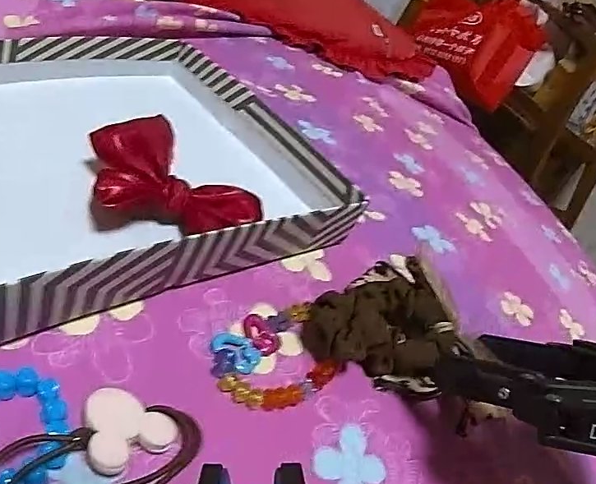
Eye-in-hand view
Check if the striped box at pixel (61, 308) is closer to camera than the scrunchie at pixel (365, 324). Write 1 for yes and 0 for no.
1
Check if the spot at pixel (535, 198) is closer to camera than the red bow at pixel (163, 182). Write 1 for yes and 0 for no.
0
Check if the spot at pixel (325, 271) is closer to camera than the spot at pixel (255, 104). Write 1 for yes and 0 for no.
1
